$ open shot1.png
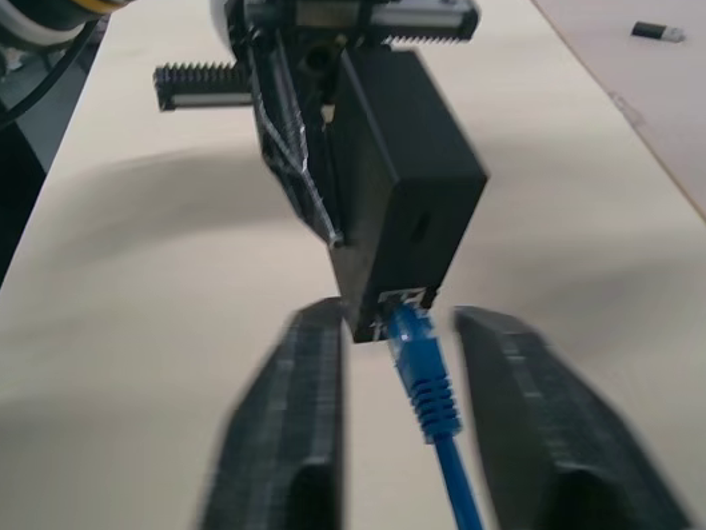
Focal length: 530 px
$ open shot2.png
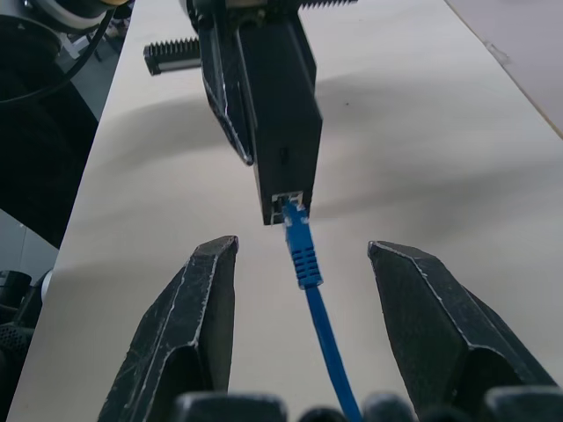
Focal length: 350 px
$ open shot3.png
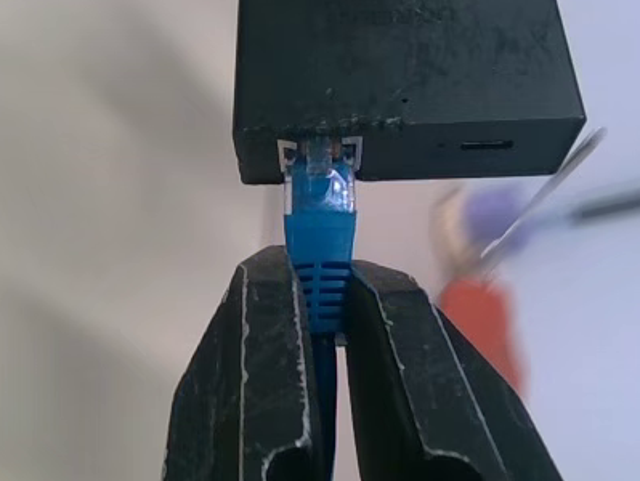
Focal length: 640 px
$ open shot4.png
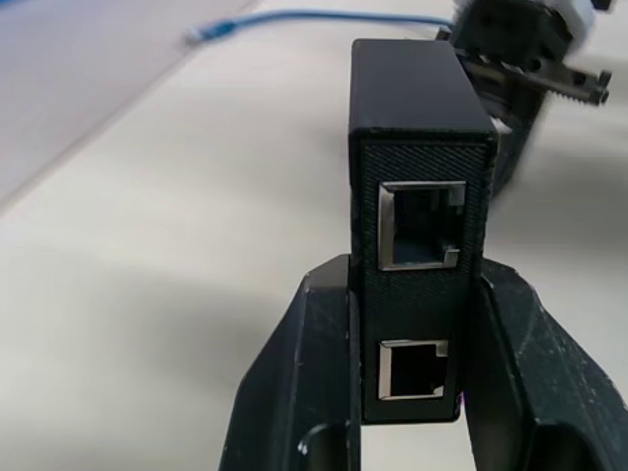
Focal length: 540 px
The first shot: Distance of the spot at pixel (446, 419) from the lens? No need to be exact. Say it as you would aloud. ten centimetres
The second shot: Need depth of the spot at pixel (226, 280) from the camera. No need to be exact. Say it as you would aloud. eight centimetres
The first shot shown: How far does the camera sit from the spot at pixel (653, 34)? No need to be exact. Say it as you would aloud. forty-two centimetres
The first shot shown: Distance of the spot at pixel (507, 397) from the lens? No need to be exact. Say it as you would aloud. seven centimetres
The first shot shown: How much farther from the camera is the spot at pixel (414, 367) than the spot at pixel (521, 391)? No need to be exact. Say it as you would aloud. four centimetres
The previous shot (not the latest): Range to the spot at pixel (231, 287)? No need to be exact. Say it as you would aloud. eight centimetres
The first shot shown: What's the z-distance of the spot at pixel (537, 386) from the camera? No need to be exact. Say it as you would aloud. seven centimetres
